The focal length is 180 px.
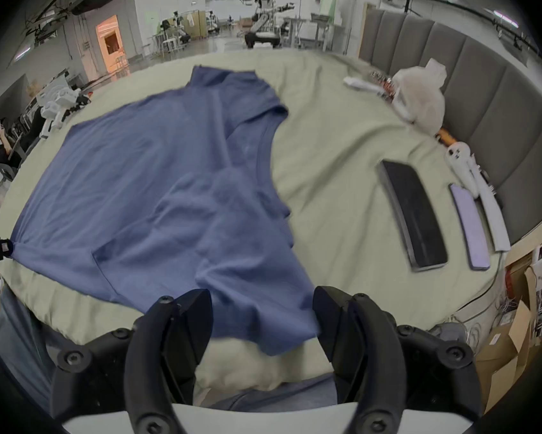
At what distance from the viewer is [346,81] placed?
38.6cm

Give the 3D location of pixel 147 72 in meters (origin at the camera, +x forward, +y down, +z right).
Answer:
(0.541, -0.684, -0.584)

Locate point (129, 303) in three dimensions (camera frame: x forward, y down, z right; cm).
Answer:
(15.4, 10.4, -16.5)

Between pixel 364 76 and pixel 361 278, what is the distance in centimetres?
66.5

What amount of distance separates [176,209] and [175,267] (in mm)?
63

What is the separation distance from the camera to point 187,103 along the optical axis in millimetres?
314

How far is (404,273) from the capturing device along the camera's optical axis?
16.1 cm

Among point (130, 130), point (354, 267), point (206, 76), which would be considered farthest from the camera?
point (206, 76)

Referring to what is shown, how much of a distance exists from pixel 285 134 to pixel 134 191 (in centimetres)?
23.7

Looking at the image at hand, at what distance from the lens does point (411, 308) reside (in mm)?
141

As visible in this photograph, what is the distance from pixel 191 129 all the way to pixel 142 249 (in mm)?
210

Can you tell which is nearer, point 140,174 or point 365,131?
point 140,174

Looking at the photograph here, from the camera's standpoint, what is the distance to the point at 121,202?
191 mm

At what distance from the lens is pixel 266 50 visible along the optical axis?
62.3cm

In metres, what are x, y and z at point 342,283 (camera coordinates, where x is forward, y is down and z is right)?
(0.158, 0.063, 0.069)

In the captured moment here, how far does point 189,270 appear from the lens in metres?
0.165

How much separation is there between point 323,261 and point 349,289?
0.038m

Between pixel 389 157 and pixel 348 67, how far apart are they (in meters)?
0.544

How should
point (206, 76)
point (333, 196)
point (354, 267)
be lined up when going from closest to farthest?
point (354, 267)
point (333, 196)
point (206, 76)

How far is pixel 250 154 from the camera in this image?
23.5 cm

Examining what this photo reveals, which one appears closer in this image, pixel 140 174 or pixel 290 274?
pixel 290 274

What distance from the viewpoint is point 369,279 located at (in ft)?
0.523

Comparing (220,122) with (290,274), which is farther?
(220,122)
